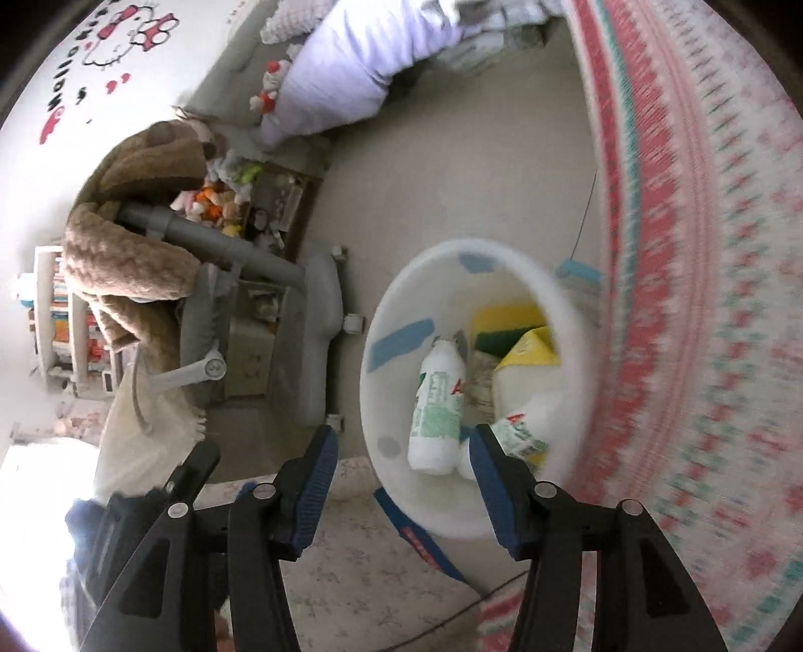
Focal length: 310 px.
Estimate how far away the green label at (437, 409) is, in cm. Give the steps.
True size ≈ 5.4 cm
Opposite edges: (434, 437), (442, 371)
Size in pixels = √((442 − 434)² + (437 − 371)²) = 66 px
Depth = focal length × true size / size in pixels = 310 × 5.4 / 66 = 25.4 cm
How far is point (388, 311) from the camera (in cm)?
25.0
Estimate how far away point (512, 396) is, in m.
0.22
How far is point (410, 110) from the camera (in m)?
0.79
